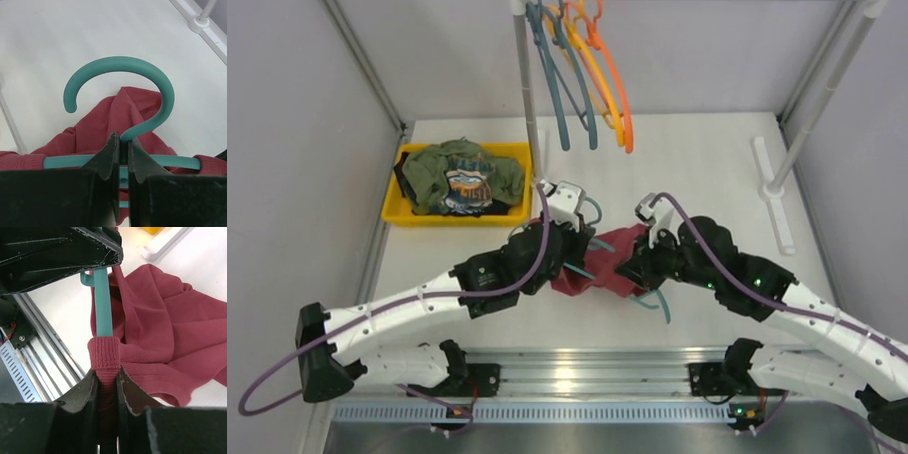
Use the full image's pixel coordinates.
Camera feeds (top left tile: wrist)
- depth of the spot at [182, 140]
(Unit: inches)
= 16.8
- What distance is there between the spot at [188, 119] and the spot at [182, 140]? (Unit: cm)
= 6.1
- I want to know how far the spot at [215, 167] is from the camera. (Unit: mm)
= 140
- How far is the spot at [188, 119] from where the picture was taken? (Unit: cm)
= 45.2
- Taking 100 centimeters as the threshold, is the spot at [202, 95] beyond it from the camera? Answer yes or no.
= No.
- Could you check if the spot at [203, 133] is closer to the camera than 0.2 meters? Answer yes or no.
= No.
